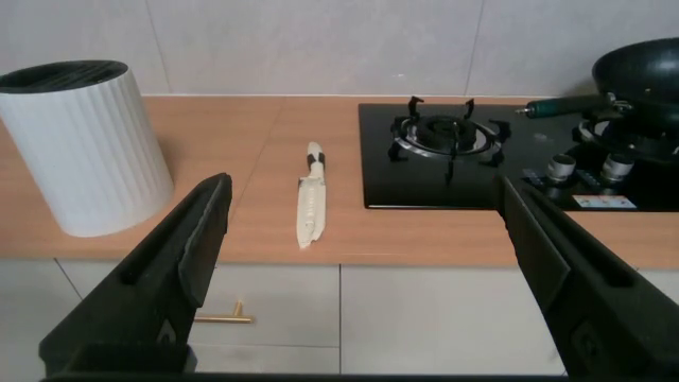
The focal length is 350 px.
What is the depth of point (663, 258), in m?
0.452
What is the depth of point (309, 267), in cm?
50.9
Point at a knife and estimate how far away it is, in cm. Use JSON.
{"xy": [309, 195], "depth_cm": 52.0}
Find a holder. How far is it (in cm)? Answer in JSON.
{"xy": [82, 145], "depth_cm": 41.2}
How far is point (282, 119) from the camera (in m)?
0.764
